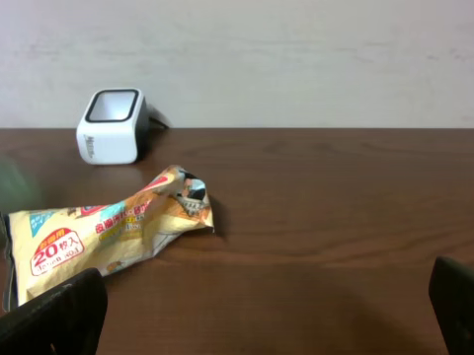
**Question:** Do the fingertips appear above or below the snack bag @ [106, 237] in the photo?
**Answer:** Below.

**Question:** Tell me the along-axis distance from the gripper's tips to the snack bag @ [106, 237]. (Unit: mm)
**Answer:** 158 mm.

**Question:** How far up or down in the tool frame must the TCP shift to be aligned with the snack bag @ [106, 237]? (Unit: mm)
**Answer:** Down 93 mm.

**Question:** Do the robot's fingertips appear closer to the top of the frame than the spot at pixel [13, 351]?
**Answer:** Yes.

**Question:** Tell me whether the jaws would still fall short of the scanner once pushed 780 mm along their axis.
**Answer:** No.

